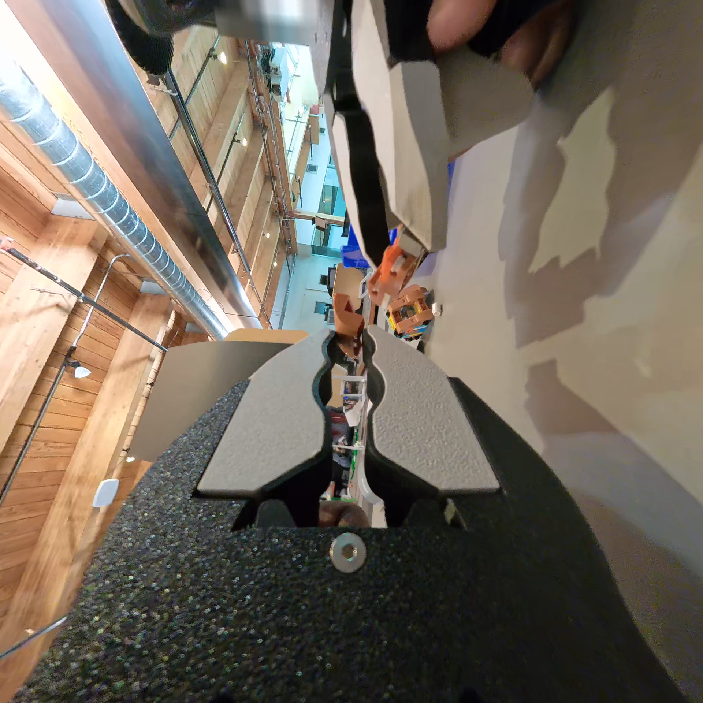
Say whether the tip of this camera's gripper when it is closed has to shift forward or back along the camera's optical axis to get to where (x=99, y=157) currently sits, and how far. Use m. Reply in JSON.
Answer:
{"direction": "forward", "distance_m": 2.090}

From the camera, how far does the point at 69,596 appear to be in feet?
9.137

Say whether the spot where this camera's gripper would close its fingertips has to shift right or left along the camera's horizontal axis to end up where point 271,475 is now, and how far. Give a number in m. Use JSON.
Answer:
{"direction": "left", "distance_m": 0.017}

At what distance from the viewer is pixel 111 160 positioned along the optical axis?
91.22 inches

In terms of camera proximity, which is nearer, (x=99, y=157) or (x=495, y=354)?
(x=495, y=354)

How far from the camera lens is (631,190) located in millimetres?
98

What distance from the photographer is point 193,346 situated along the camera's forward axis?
0.762 meters

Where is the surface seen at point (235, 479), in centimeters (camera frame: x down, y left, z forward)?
(2.8, 2.6, 6.6)

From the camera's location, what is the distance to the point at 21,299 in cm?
222.0

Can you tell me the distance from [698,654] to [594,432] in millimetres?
52

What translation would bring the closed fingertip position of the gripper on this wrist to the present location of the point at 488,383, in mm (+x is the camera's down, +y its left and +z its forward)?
(28, -80, 27)

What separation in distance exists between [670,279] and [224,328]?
4886mm

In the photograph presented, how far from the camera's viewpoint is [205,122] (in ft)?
14.993

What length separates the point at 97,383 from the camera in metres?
3.209

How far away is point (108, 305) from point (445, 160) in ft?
13.576

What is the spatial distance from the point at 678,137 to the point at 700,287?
47mm

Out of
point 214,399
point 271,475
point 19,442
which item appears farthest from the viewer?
point 19,442

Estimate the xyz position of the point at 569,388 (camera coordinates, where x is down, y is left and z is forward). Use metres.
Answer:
(0.014, -0.082, 0.111)

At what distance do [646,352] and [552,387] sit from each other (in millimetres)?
37

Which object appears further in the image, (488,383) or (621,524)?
(488,383)

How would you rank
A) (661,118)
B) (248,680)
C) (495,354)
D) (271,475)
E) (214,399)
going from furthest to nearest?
(214,399) > (495,354) > (661,118) > (271,475) > (248,680)

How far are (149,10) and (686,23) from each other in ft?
0.622

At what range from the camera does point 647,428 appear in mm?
82

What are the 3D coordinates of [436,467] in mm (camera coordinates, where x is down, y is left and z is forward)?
(27, -20, 68)

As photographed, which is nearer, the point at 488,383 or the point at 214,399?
the point at 488,383

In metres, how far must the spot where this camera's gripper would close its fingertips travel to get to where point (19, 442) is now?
3.736

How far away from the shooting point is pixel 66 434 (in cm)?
291.8
